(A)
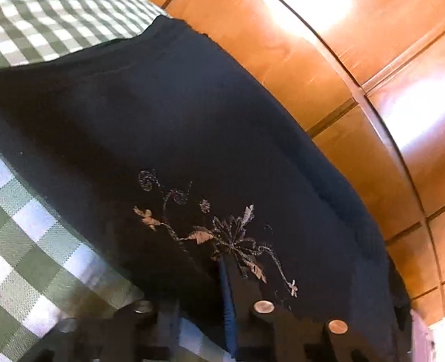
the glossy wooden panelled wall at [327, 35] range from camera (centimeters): 35.5
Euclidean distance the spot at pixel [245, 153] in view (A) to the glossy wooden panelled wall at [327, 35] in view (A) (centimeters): 34.4
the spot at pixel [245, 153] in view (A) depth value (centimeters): 18.3
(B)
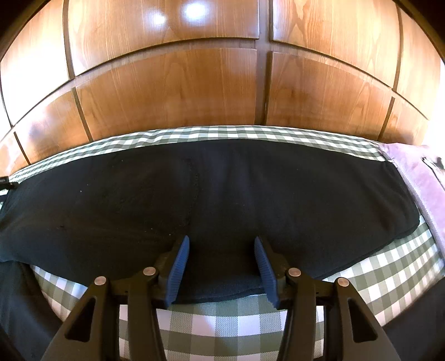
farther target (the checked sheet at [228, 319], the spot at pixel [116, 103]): spot at pixel [116, 103]
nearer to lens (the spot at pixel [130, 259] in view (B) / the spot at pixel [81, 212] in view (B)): spot at pixel [130, 259] in view (B)
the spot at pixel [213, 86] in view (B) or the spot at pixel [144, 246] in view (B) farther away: spot at pixel [213, 86] in view (B)
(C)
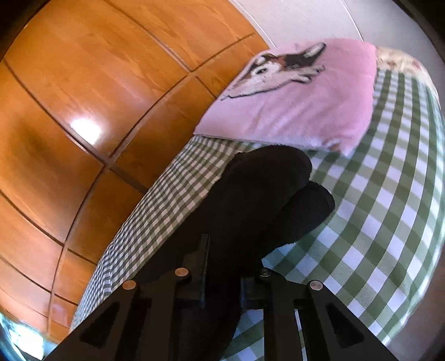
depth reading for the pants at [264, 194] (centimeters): 10.5
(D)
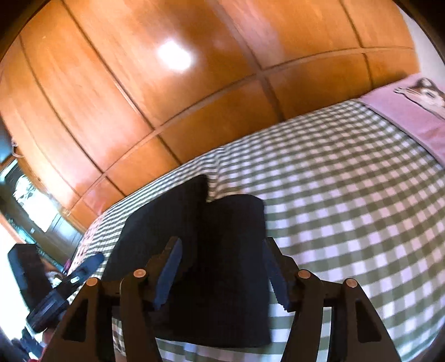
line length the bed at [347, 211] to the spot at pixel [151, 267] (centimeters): 22.9
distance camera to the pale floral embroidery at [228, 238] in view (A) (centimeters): 13.3
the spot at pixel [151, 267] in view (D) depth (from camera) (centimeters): 8.1
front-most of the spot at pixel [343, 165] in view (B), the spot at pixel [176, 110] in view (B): spot at pixel [343, 165] in view (B)
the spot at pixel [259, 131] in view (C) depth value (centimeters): 22.9
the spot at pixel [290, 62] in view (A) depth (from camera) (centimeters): 40.4
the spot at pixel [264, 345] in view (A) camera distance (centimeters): 6.2
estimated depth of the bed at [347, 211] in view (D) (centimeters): 18.1
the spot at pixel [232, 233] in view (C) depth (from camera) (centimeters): 10.3
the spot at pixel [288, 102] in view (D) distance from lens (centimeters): 44.6
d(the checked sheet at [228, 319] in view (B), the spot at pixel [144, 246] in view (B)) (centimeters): 8.5
